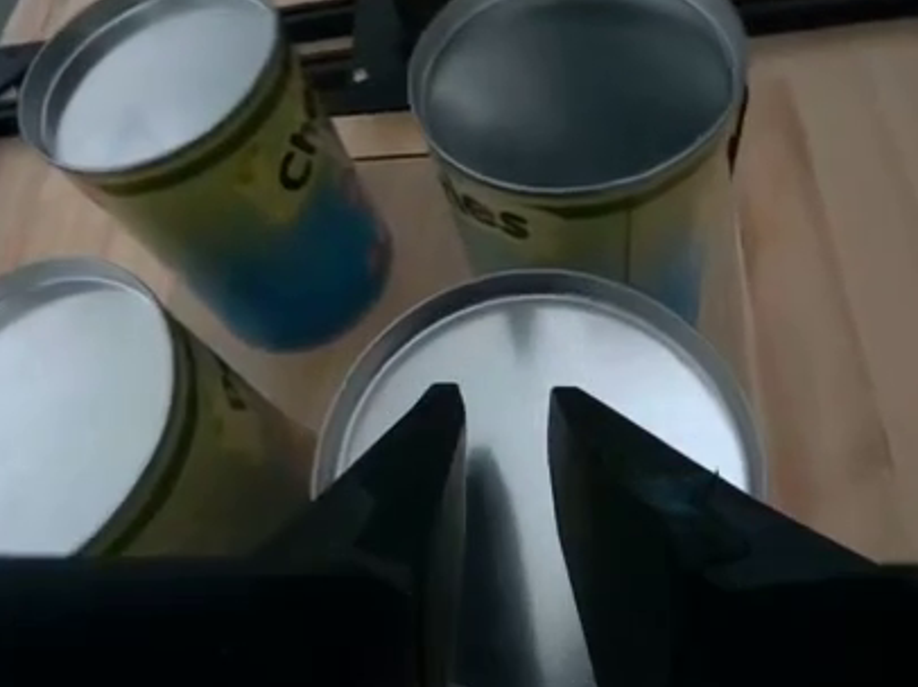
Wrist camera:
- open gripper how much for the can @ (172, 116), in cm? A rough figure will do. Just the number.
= 6
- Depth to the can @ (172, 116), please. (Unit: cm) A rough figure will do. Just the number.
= 17
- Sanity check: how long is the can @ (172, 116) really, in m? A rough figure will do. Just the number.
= 0.12
